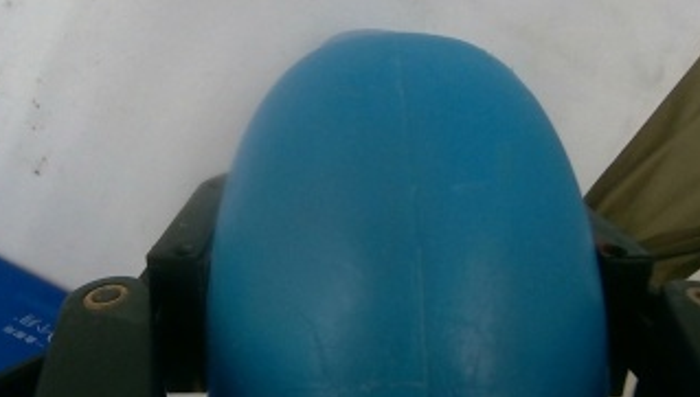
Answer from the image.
Q1. How far off is the spot at pixel (595, 137) from the spot at pixel (240, 378), in centimetres?
A1. Straight line: 20.0 centimetres.

Q2. How far off is the spot at pixel (571, 16) from the spot at pixel (602, 264), in centimetres?
A2. Straight line: 15.4 centimetres.

Q3. How far off is the spot at pixel (391, 275) from the spot at pixel (418, 183), in centimetres?
A3. Straight line: 1.5 centimetres.

Q4. Which of these is closer to the viewer: the spot at pixel (240, 378) or the spot at pixel (595, 137)?
A4. Looks like the spot at pixel (240, 378).

Q5. How far does the spot at pixel (571, 16) lie from the point of view of this shot, in centimetres?
A5. 20.0 centimetres or so.

Q6. camera to the spot at pixel (418, 183) distance pls
Give it in centimetres.
A6. Close to 7.4 centimetres.

Q7. what depth is the spot at pixel (602, 264) at
Give it in centimetres.
A7. The depth is 8.3 centimetres.

Q8. Quick one: depth of the spot at pixel (9, 266), in centimetres?
A8. Its depth is about 23.0 centimetres.

